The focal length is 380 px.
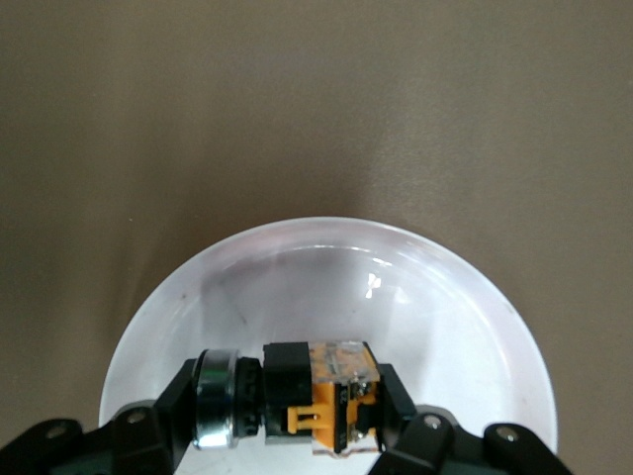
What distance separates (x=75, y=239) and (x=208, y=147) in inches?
2.77

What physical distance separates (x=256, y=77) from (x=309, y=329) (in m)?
0.11

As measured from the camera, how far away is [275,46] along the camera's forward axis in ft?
0.51

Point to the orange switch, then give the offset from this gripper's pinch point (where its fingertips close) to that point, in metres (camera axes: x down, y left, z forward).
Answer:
(319, 400), offset (-0.005, -0.011, -0.035)

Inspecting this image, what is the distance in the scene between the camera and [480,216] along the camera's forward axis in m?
0.16

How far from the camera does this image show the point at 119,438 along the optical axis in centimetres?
10.4

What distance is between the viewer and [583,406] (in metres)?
0.17

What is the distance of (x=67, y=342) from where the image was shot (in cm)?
16.9

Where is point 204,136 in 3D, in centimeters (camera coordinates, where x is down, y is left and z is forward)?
(-4.3, 4.8, 15.9)

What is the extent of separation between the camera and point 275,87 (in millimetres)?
157

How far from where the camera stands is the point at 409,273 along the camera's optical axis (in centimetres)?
15.7

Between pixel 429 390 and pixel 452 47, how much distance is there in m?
0.14

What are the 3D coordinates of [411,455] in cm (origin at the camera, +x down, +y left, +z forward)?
(5.2, -2.2, 9.2)

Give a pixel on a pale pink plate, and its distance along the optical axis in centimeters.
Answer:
(327,277), 15.9 centimeters

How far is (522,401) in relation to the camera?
160 mm

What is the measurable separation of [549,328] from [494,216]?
5.7 cm
